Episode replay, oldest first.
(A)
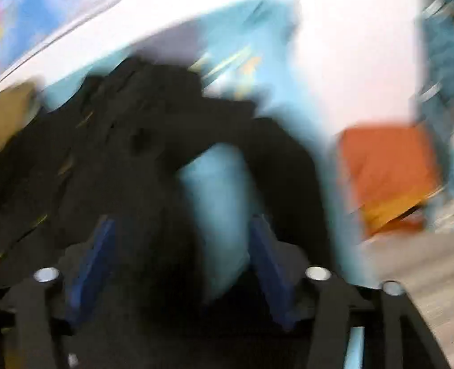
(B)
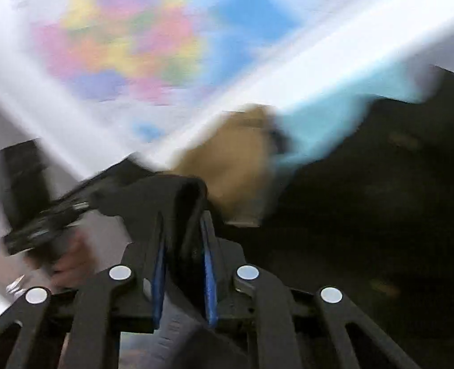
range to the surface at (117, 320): 0.068 m
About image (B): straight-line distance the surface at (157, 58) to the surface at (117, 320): 0.529 m
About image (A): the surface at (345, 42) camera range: 0.490 m
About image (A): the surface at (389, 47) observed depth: 0.487 m
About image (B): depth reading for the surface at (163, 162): 0.867 m
